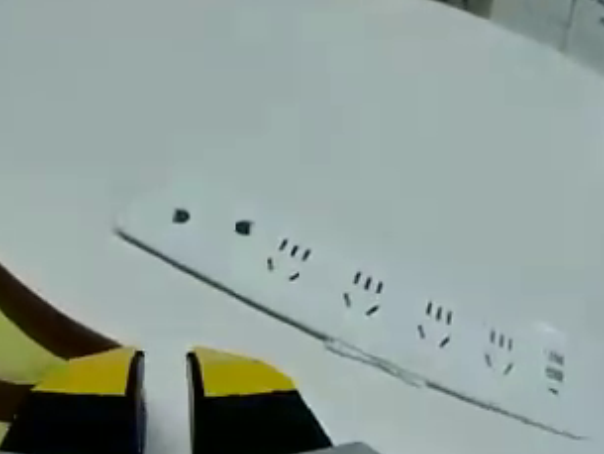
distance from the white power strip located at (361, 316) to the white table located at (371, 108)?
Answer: 18.9 centimetres
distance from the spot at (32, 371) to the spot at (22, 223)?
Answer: 9.8 centimetres
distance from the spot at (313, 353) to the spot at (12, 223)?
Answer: 17.7 centimetres
